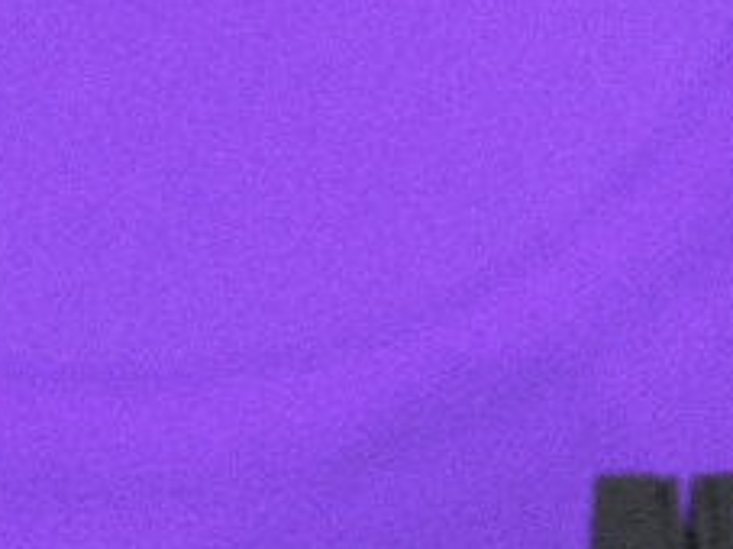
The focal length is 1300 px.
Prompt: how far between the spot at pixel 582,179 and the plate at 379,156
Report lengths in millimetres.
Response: 21

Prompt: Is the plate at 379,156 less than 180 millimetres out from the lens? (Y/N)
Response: Y

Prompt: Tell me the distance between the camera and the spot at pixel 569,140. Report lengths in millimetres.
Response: 130

